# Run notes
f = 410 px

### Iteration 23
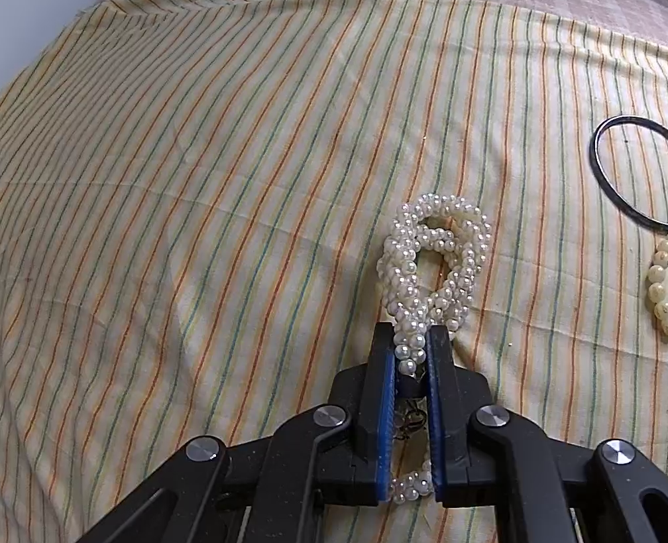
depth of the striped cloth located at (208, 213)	157mm
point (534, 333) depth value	127mm
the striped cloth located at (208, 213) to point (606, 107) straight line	198mm
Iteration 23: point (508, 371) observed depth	124mm

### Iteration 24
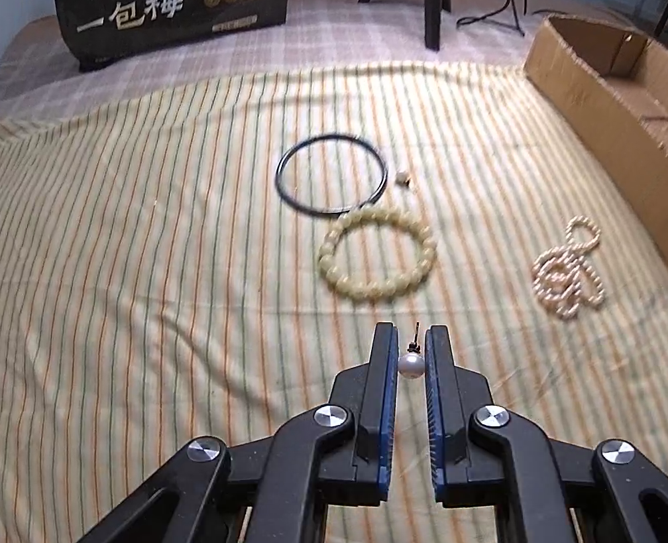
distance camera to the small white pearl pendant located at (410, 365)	119mm

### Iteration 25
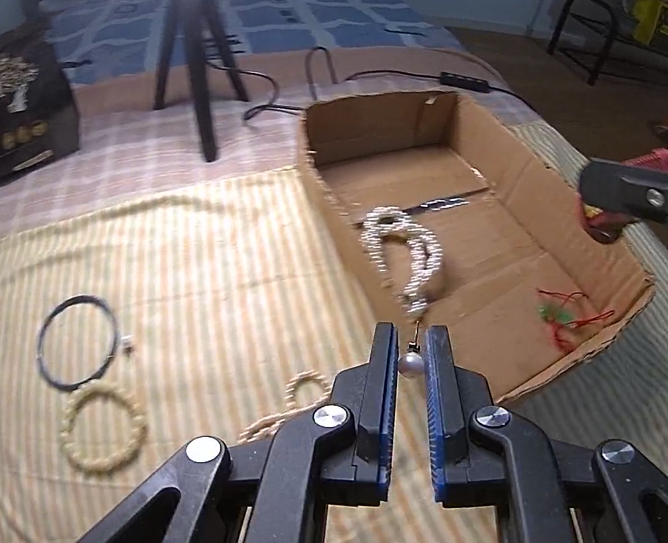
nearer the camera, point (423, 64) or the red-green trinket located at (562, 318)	the red-green trinket located at (562, 318)
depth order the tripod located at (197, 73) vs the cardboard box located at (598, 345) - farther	the tripod
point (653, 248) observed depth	322mm
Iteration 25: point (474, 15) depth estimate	1597mm
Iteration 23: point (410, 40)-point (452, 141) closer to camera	point (452, 141)
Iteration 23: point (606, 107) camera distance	162mm
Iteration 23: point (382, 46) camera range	188mm
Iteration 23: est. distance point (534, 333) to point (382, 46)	159mm
